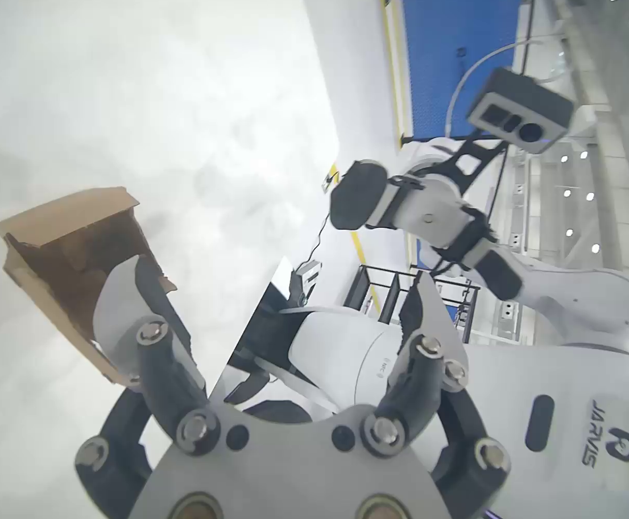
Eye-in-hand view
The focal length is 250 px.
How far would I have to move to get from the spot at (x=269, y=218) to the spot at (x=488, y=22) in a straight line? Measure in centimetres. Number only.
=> 290.2
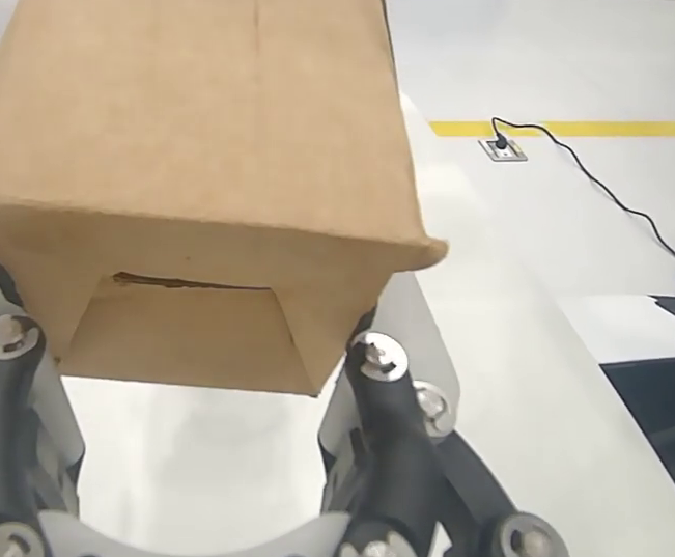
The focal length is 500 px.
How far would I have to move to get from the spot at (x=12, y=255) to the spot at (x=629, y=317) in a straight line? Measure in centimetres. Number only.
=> 90.5
